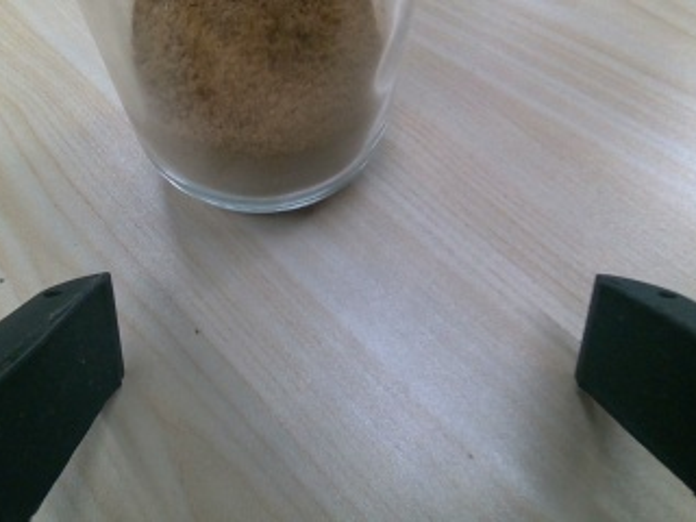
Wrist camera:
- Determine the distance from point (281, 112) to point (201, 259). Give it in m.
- 0.048m.
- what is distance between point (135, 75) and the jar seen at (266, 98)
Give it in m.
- 0.029m.
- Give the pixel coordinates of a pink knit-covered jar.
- Not in frame.
